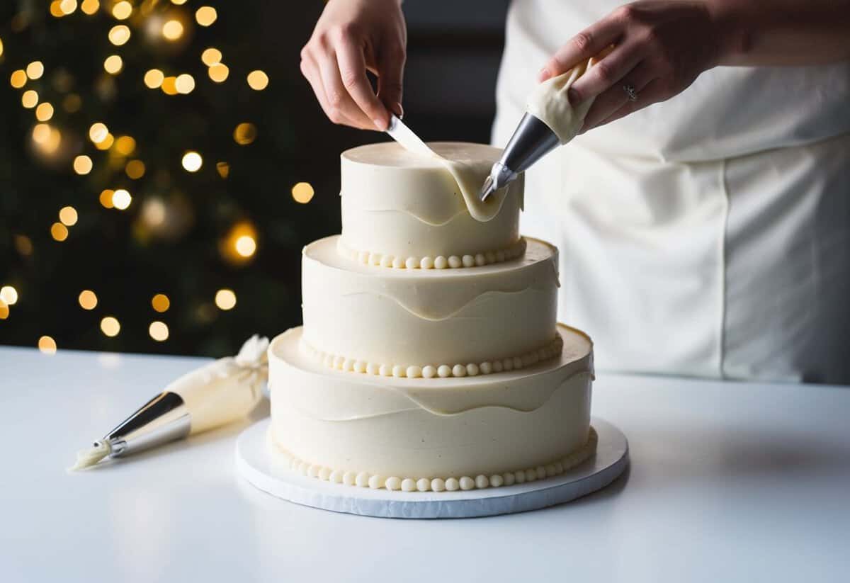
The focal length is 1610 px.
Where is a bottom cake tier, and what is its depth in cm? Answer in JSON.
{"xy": [432, 421], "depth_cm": 132.1}
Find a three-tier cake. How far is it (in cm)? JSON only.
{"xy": [429, 336], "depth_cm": 133.7}
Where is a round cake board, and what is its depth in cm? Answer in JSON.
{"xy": [426, 502], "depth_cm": 130.0}
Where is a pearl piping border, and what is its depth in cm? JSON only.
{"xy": [442, 483], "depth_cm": 132.7}
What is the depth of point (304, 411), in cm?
136.8
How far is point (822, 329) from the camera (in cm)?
169.0
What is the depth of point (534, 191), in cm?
180.2
